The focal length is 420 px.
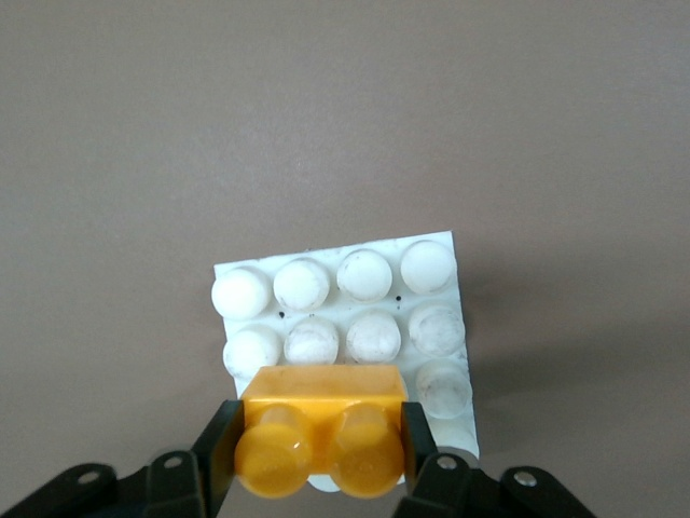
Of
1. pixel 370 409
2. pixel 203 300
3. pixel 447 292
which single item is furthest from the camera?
pixel 203 300

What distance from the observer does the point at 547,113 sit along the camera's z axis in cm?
21.1

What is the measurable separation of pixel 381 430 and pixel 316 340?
0.074 meters

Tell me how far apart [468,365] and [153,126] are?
207 mm

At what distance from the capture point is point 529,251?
0.218 m

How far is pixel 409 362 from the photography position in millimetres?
211

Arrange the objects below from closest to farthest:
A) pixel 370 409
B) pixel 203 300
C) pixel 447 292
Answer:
pixel 370 409
pixel 447 292
pixel 203 300

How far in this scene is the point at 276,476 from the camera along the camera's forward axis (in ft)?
0.433

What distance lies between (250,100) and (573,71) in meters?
0.165

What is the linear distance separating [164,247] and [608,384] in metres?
0.251

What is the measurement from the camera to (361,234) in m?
0.223

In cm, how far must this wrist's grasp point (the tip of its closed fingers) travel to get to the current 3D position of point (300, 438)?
3.0

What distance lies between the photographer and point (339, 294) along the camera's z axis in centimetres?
21.3

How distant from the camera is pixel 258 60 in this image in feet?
0.706

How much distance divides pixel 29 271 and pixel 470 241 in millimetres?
243

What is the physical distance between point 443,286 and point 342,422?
0.087 metres

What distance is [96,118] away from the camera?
22.2 centimetres

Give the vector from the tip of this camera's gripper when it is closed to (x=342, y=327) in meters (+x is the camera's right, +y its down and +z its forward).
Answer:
(0.007, -0.030, 0.051)

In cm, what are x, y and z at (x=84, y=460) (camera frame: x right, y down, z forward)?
(-15.4, 11.4, 24.1)

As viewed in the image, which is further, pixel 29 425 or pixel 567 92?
pixel 29 425

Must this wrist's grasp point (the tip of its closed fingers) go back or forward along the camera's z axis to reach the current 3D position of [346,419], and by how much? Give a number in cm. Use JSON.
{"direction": "back", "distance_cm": 2.3}

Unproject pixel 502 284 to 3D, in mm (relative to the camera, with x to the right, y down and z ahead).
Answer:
(82, 11, 221)

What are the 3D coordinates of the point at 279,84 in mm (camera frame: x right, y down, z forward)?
(-36, -93, 216)

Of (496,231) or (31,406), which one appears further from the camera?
(31,406)

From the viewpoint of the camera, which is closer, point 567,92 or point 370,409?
point 370,409

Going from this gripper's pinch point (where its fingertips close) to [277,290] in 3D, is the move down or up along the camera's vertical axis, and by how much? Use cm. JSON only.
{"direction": "up", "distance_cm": 4.9}

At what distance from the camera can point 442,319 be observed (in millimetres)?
201
